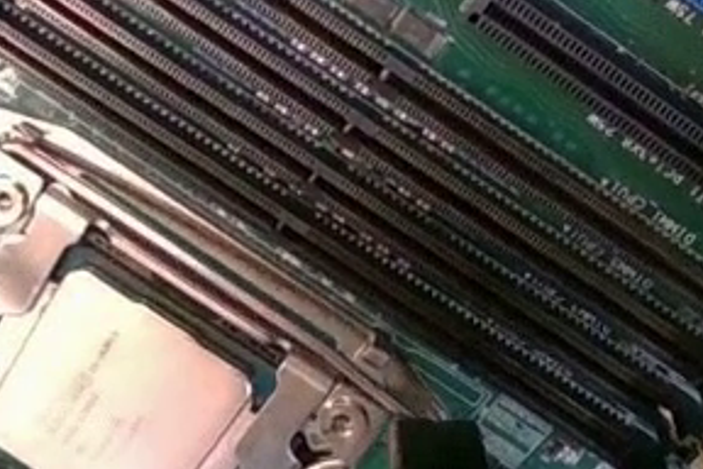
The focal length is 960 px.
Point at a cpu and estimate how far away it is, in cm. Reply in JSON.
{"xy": [108, 396], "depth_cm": 16.9}
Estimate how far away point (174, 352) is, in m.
0.165
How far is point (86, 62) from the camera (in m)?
0.157
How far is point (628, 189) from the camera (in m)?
0.152
